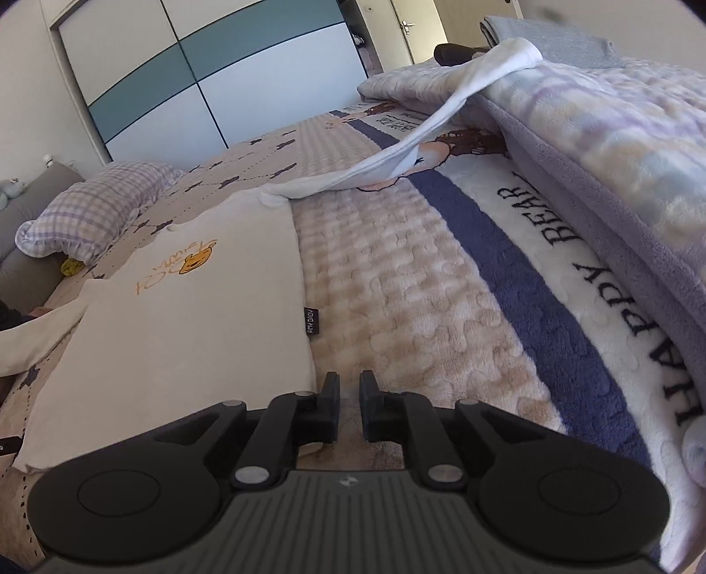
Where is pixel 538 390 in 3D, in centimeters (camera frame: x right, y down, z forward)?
(8.3, 4.0, 12.2)

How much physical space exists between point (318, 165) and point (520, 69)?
0.38m

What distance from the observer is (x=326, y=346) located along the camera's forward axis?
0.635 ft

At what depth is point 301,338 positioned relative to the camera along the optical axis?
201 mm

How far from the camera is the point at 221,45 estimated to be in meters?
1.29

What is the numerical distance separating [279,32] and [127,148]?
1.14 m

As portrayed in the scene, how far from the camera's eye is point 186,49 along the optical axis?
126.0 centimetres

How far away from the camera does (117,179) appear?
0.95m

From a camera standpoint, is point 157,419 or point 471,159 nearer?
point 157,419

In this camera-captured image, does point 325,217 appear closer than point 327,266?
No

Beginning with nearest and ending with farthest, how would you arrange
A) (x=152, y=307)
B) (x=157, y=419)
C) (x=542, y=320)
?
1. (x=542, y=320)
2. (x=157, y=419)
3. (x=152, y=307)

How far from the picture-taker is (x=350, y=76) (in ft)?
4.96

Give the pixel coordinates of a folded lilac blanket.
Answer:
[618, 168]

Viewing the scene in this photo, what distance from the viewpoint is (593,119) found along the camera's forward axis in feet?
0.44

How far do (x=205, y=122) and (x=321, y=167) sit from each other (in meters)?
1.51

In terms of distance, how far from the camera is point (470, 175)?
0.29 metres

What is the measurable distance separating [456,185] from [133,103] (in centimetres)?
205.0

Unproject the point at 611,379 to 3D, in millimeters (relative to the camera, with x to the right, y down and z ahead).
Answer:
(116, 35, 107)
